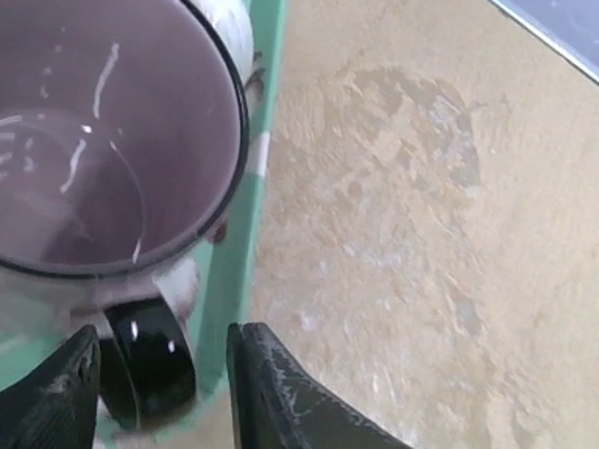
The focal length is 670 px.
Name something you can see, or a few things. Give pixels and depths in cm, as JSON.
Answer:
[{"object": "purple mug", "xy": [56, 127], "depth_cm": 20.3}]

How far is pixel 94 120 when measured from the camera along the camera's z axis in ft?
0.656

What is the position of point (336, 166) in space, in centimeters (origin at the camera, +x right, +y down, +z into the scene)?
(1.5, -2.5, 29.2)

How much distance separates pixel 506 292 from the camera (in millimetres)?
310

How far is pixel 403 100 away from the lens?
1.055 ft

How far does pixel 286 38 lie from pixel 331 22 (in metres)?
0.028

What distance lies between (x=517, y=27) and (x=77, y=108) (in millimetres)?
264

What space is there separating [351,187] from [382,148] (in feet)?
0.091

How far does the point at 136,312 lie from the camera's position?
15.1cm

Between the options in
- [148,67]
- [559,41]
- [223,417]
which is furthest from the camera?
[559,41]

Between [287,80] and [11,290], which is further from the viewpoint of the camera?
[287,80]

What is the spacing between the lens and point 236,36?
189 millimetres

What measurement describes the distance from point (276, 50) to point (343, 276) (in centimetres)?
9.6

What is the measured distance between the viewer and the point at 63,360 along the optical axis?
117 millimetres

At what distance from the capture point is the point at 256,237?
0.809 feet

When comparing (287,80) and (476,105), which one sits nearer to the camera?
(287,80)

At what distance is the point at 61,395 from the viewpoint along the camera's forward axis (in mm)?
102

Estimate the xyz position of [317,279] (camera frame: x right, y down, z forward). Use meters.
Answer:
(0.006, 0.022, 0.269)
